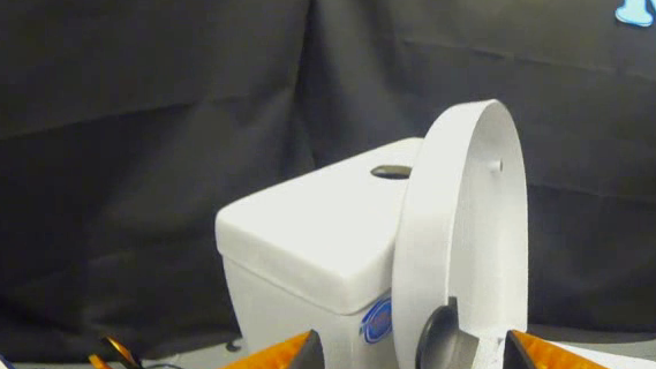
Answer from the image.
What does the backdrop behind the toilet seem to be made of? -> It seems to be made of fabric, with visible folds and creases.
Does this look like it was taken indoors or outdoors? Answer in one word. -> Indoors
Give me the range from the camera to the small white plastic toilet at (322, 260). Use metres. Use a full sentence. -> The small white plastic toilet at (322, 260) lies at roughly 0.212 m from the camera.
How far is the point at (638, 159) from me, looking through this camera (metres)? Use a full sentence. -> The point at (638, 159) sits 0.810 m from the camera.
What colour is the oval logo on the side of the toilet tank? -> Blue with pale lettering
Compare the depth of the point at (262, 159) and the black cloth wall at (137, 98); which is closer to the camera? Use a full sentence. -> From the camera's viewpoint, the closer of the point at (262, 159) and the black cloth wall at (137, 98) is the black cloth wall at (137, 98).
